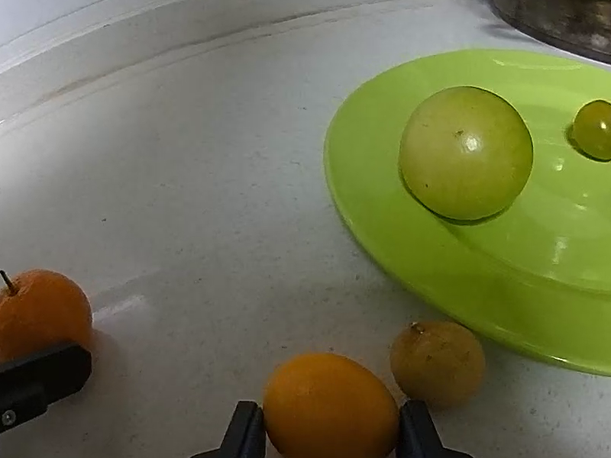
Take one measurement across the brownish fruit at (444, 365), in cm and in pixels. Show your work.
True size ≈ 2.7 cm
Opposite edges: (393, 341), (481, 383)
Apparent size = √((481 - 393)² + (383 - 341)²) = 98 px
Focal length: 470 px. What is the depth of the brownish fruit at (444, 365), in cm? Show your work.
Depth = focal length × true size / apparent size = 470 × 2.7 / 98 = 12.9 cm
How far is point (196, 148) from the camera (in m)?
0.238
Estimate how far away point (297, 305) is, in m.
0.165
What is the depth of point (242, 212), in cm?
20.0
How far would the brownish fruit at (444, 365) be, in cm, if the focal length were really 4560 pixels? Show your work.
Depth = focal length × true size / apparent size = 4560 × 2.7 / 98 = 125.6 cm
